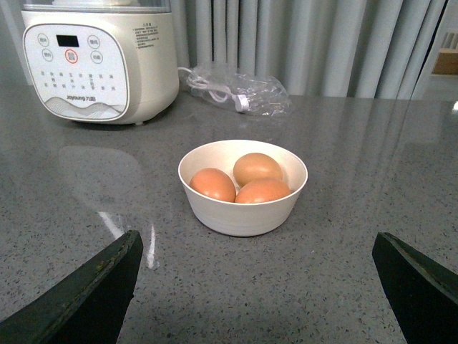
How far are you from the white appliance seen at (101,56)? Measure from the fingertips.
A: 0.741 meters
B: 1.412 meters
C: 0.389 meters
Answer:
C
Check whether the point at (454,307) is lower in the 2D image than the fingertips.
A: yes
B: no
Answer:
A
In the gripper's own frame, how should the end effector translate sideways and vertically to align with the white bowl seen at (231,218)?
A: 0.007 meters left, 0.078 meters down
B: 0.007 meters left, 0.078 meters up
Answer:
A
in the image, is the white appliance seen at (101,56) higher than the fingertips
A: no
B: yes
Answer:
B
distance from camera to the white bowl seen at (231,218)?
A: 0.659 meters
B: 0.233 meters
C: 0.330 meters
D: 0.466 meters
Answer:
B
